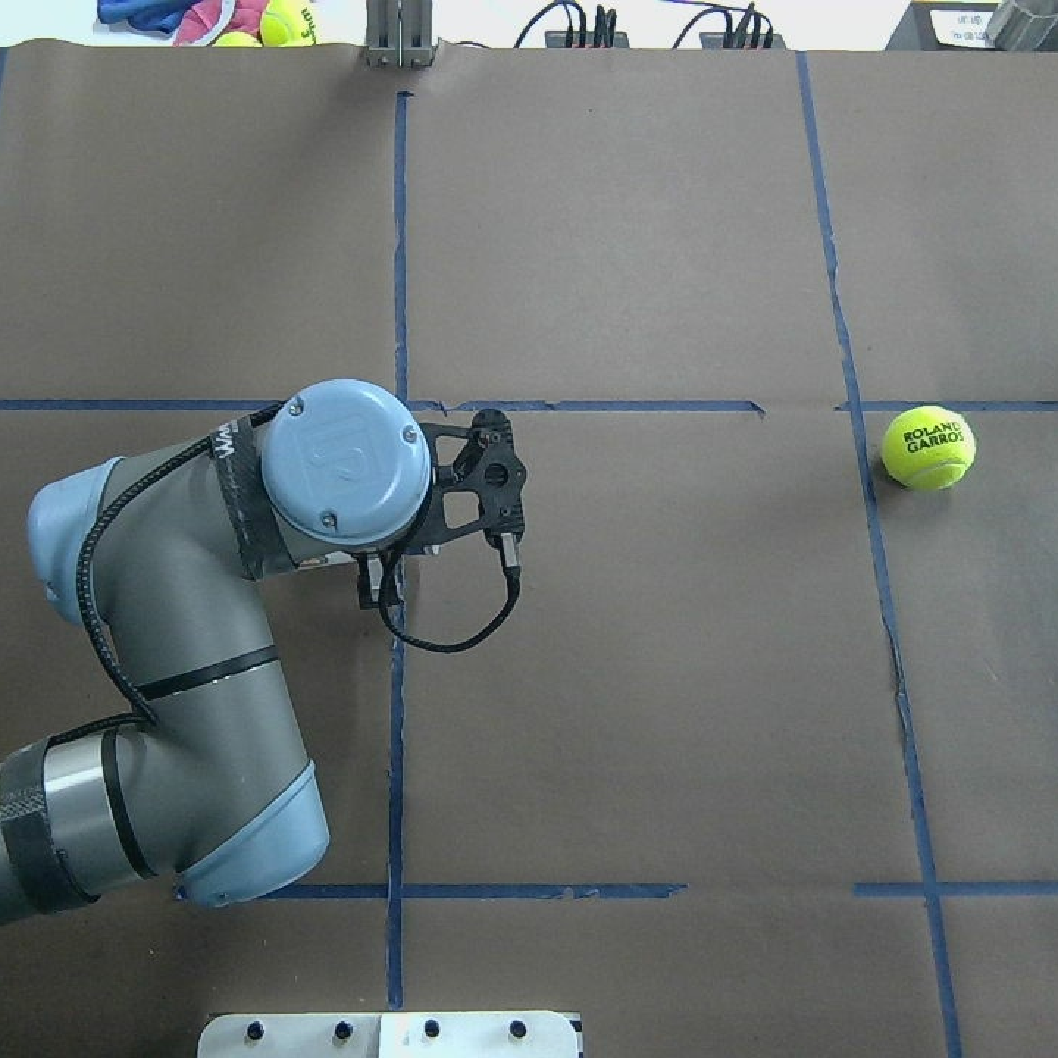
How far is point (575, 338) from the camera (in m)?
0.927
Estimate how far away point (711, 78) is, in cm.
102.7
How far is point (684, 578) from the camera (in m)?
0.844
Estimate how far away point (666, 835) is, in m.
0.769
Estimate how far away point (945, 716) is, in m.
0.802
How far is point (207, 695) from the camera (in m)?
0.481
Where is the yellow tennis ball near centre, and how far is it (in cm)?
(923, 447), 82.2 cm
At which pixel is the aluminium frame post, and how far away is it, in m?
(400, 33), 0.992 m
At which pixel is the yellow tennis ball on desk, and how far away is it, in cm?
(281, 22), 111.6 cm
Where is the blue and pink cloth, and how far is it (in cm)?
(191, 19), 116.9 cm
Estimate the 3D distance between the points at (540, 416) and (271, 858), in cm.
51.4
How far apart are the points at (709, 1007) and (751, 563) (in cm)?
34.1
